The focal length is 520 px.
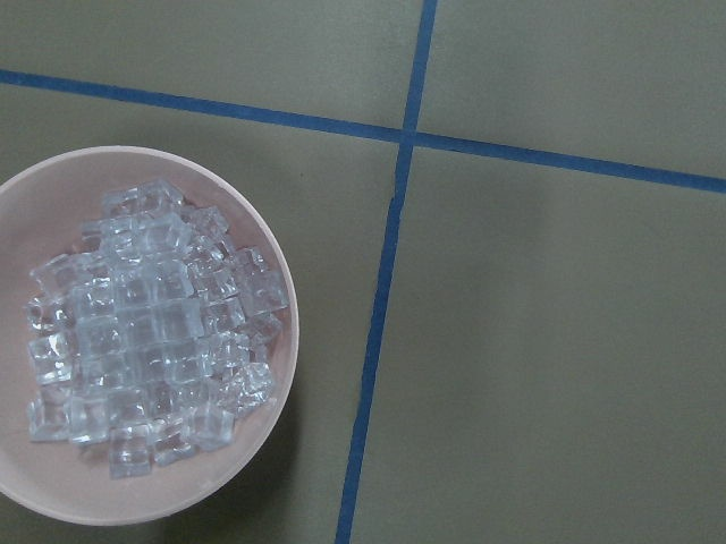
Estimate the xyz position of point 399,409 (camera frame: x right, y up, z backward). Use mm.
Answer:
(25, -98, -370)

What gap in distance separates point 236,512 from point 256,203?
21.9cm

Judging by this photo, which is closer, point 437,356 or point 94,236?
point 94,236

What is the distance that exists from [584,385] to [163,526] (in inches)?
12.24

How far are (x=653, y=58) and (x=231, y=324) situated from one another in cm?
35.4

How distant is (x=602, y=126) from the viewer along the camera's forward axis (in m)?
0.379

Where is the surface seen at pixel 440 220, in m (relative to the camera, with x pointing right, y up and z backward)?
(0.055, 0.036, -0.377)

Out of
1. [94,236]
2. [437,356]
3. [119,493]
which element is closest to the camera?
[119,493]

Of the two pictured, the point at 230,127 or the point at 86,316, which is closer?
the point at 86,316

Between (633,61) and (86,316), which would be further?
(633,61)

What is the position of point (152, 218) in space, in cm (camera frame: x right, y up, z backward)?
(-13.0, 3.2, -32.1)

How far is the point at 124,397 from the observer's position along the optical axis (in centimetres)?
31.8

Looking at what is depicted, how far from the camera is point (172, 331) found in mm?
320

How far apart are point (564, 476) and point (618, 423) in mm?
53

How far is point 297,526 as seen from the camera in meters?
0.366

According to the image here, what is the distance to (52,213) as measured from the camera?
318 mm

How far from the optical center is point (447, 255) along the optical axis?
1.232 feet

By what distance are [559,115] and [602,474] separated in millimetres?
257

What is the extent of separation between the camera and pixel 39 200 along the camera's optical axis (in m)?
0.303

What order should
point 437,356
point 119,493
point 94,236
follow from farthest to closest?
point 437,356 → point 94,236 → point 119,493

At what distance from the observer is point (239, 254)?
337mm

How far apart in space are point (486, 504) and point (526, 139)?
10.26 inches

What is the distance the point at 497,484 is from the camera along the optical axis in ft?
1.200
